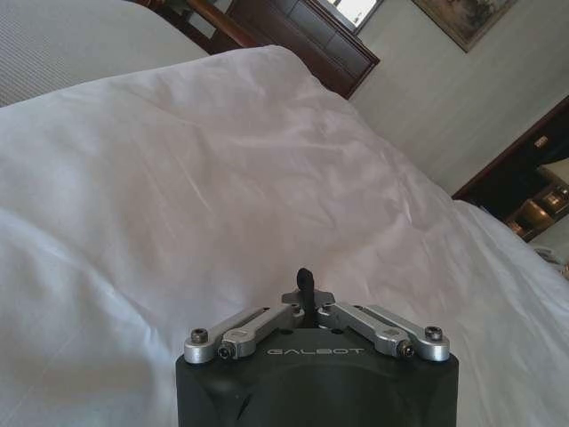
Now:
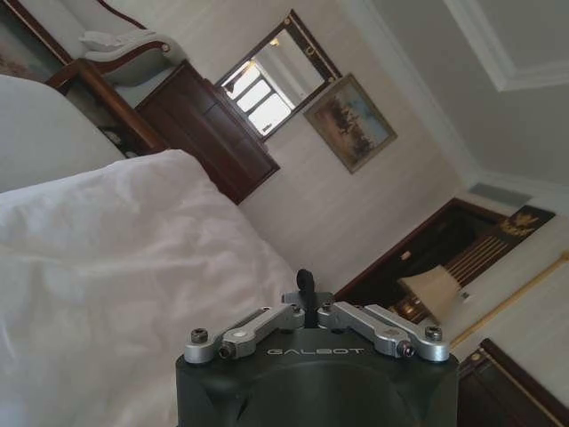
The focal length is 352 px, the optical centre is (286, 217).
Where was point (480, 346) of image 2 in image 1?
out of view
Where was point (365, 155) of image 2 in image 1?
[484, 23]
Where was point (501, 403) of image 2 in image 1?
out of view
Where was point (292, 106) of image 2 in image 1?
out of view
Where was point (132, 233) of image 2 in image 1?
[267, 116]
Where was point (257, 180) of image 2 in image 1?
[355, 79]
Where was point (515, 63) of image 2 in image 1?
out of view
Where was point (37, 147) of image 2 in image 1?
[148, 60]
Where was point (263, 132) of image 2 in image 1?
[355, 22]
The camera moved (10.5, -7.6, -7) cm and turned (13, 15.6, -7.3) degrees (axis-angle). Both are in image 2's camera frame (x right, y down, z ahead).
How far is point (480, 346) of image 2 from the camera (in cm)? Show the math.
Match in image 1: out of view, so can't triangulate
Estimated depth ≈ 219.5 cm
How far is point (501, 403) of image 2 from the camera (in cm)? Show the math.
Match in image 1: out of view, so can't triangulate
Estimated depth ≈ 192.4 cm
